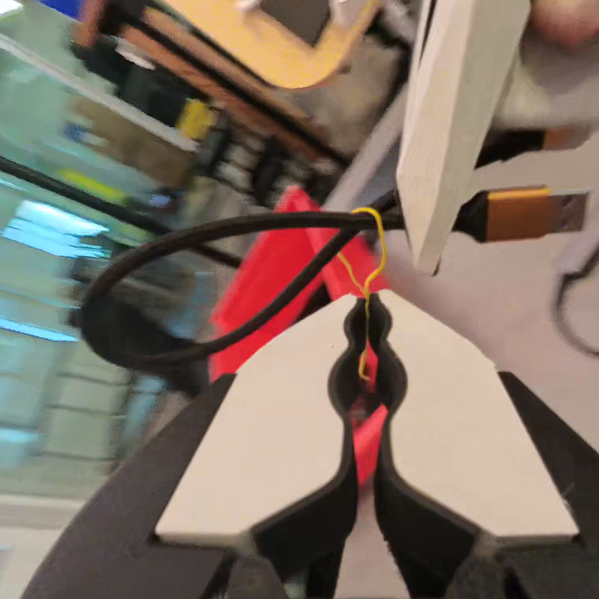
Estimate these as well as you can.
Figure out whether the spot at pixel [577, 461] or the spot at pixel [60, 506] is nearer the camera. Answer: The spot at pixel [577, 461].
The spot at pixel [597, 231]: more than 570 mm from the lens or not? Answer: No.
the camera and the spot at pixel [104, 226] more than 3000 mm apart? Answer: Yes.
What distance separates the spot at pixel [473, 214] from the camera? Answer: ~115 mm.
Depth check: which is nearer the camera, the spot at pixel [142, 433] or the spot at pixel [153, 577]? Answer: The spot at pixel [153, 577].
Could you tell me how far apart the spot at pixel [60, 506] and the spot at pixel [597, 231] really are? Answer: ~5537 mm.
